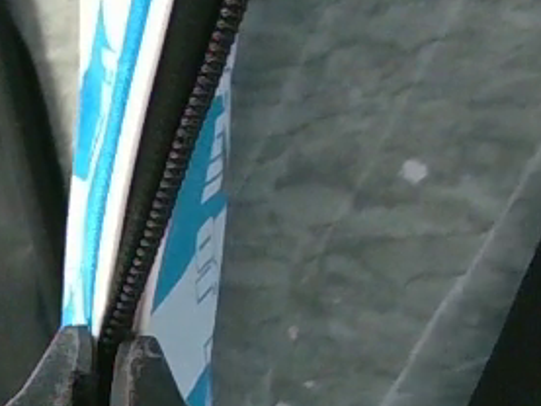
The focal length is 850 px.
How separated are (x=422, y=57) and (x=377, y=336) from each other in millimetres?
84

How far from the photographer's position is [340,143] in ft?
0.856

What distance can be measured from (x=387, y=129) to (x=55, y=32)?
5.57 inches

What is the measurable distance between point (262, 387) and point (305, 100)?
0.325ft

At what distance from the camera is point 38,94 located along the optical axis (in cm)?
32.8

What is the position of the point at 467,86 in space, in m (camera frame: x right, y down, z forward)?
(0.051, -0.031, 0.238)

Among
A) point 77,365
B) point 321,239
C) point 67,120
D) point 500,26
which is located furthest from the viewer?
point 67,120

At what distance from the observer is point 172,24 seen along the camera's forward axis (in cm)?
11.6

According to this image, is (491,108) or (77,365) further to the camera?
(491,108)

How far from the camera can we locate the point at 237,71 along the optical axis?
277mm

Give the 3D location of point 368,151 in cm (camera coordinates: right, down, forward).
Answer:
(2.8, -1.5, 25.7)

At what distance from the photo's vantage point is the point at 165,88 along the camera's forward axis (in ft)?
0.391

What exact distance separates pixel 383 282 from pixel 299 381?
48 millimetres

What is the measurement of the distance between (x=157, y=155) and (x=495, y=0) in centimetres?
13.7

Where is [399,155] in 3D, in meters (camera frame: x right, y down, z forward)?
(0.036, -0.013, 0.251)

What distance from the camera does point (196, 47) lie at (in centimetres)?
11.8

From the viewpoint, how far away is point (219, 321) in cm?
29.7

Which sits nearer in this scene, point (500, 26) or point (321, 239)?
point (500, 26)

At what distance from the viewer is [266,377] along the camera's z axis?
289 millimetres

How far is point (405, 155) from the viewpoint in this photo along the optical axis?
0.250 m

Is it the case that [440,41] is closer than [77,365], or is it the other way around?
[77,365]

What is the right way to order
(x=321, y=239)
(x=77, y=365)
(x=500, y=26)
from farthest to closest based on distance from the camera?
(x=321, y=239), (x=500, y=26), (x=77, y=365)

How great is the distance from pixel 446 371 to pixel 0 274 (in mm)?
175
